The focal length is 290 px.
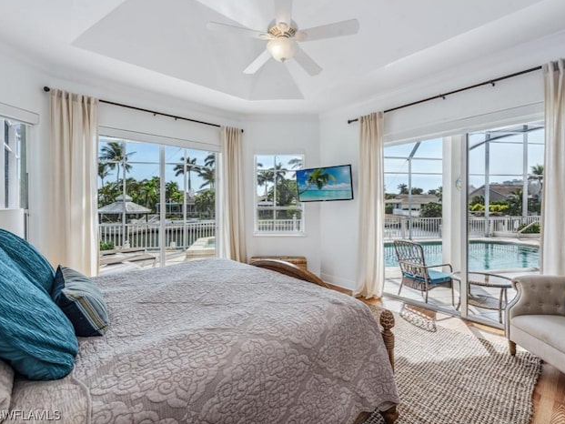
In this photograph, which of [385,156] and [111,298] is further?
[385,156]

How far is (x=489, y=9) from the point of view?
7.17ft

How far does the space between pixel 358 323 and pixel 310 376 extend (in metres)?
0.43

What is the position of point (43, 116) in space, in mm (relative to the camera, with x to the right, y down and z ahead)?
(-2500, -1003, 2965)

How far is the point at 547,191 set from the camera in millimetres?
2516

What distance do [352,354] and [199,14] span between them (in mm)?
3119

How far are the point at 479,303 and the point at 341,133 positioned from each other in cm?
282

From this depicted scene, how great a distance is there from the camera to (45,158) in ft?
9.79

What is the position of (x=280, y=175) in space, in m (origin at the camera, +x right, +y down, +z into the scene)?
(-0.03, -0.62, 4.79)

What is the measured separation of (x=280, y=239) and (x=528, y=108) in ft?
11.2

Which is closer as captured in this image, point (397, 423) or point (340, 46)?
point (397, 423)

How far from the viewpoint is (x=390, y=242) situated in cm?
405

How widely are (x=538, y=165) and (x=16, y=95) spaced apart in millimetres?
5094

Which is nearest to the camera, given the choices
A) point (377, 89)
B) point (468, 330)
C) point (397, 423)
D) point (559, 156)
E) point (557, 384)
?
point (397, 423)

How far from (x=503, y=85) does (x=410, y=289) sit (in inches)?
104

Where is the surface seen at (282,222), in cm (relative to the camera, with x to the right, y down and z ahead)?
(0, 17, 480)

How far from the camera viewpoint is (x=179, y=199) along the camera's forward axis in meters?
4.15

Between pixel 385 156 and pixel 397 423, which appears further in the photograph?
pixel 385 156

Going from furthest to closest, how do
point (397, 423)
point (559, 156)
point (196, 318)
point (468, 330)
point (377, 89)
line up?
point (377, 89)
point (468, 330)
point (559, 156)
point (397, 423)
point (196, 318)

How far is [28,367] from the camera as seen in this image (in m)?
0.86

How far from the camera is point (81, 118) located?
3137mm

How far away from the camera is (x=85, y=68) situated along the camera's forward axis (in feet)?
9.88

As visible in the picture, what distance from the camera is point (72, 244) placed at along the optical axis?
10.1 feet
